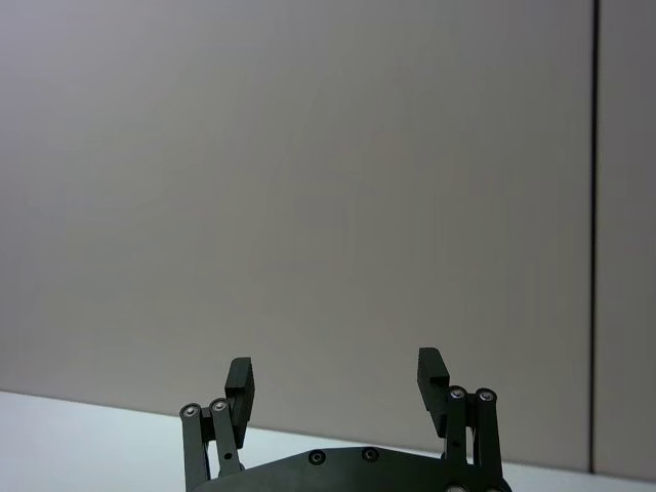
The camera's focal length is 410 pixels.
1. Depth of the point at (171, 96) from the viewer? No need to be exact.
That's 47 cm.
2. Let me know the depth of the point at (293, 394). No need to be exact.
It's about 53 cm away.
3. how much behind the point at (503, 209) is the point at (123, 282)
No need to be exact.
18 cm more distance.
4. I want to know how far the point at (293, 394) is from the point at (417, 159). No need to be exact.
34 cm or so.
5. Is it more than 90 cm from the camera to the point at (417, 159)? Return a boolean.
false
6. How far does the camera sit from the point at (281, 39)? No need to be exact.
Around 41 cm.
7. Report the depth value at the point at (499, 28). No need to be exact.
35 cm or so.
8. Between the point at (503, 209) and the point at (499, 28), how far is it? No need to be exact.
Looks like 16 cm.
